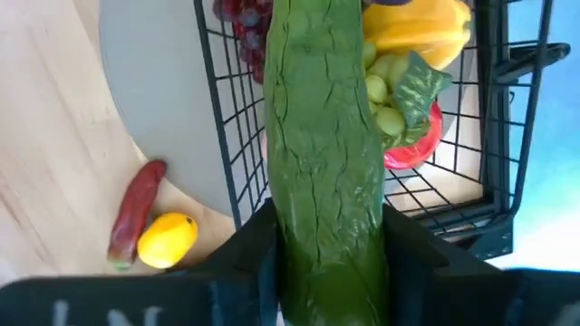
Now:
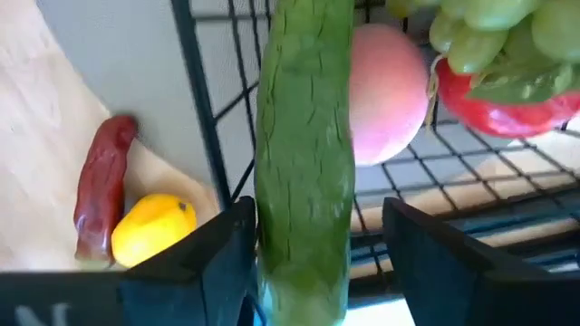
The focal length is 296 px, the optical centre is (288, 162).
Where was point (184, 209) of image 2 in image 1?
[190, 222]
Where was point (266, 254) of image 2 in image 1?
moved
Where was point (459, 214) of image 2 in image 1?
hidden
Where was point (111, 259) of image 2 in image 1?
[133, 260]
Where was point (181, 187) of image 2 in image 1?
[188, 210]
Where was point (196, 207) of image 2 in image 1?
[197, 221]
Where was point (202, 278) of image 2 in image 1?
on the gripper
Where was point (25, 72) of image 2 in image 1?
[91, 131]
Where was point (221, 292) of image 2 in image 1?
on the gripper
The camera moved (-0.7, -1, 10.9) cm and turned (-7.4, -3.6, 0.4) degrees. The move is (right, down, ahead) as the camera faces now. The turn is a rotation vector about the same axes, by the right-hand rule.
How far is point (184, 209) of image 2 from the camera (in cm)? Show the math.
Match in image 1: (190, 222)
Lens distortion: small
With the camera's turn undone = (190, 222) rotated by (7.4, 3.6, -0.4) degrees = (212, 183)
Shift in x = 212 − 184 = 28 px
Pixels from centre = 212 − 288 = -76 px
Depth = (focal length × move right − pixels from centre × move ahead) ÷ shift = (296 × (-0.7) − (-76) × 10.9) ÷ 28 = (-207.2 − (-828.4)) ÷ 28 = 621.2 ÷ 28 = 22.2 cm
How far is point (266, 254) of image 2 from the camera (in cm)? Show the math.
Match in image 1: it moved, so can't triangulate
Estimated depth ≈ 9.8 cm
